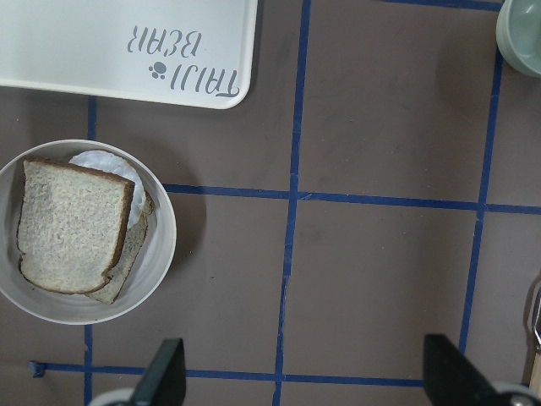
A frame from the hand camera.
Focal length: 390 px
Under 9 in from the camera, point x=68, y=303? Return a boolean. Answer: false
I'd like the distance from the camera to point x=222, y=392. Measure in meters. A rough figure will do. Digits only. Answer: 0.51
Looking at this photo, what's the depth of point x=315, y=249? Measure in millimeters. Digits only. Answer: 491
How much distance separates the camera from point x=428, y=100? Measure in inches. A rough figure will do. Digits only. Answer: 19
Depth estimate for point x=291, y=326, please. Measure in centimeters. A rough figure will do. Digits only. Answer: 50
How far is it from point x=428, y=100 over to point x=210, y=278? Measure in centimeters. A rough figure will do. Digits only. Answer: 34
